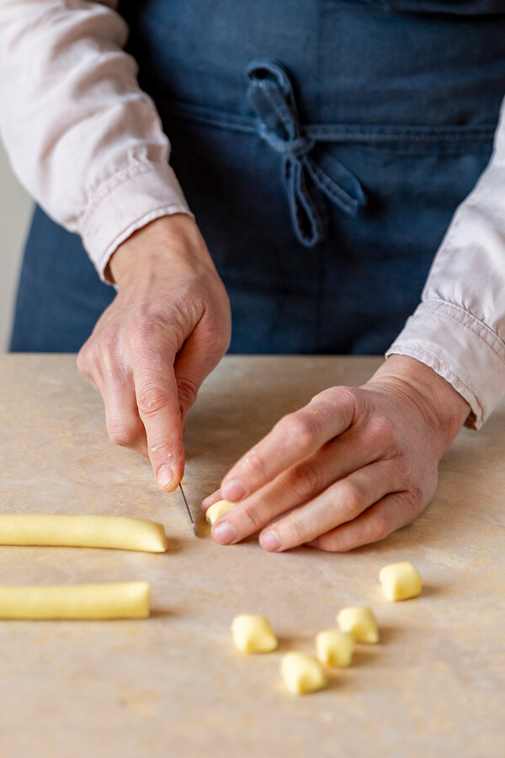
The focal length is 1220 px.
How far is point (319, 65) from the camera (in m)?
1.05
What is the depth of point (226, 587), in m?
0.77
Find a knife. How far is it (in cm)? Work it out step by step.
Position in the image: (188, 509)
Edge pixels: (179, 483), (195, 536)
Size in pixels = sqrt((195 - 179)^2 + (536 - 483)^2) = 55 px
Physical size: about 3.9 cm
Distance = focal length * physical size / size in pixels = 1220 * 3.9 / 55 = 86.5 cm
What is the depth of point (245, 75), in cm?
106.3
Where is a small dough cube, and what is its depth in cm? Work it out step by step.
Position in the image: (302, 673)
Edge pixels: (282, 659), (322, 687)
Size in pixels = sqrt((322 - 282)^2 + (687 - 659)^2) = 49 px
Physical size: about 2.8 cm
Distance = focal length * physical size / size in pixels = 1220 * 2.8 / 49 = 69.7 cm
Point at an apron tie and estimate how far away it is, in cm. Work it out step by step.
Position in the image: (300, 155)
Edge pixels: (254, 61), (323, 237)
Size in pixels = sqrt((323 - 254)^2 + (237 - 61)^2) = 189 px
Physical size: about 16.8 cm
Distance = focal length * physical size / size in pixels = 1220 * 16.8 / 189 = 108.4 cm
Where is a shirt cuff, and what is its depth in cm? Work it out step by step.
Position in the image: (129, 207)
Edge pixels: (84, 246), (172, 170)
Size in pixels = sqrt((172 - 84)^2 + (246 - 170)^2) = 116 px
Physical size: about 9.4 cm
Distance = focal length * physical size / size in pixels = 1220 * 9.4 / 116 = 98.9 cm
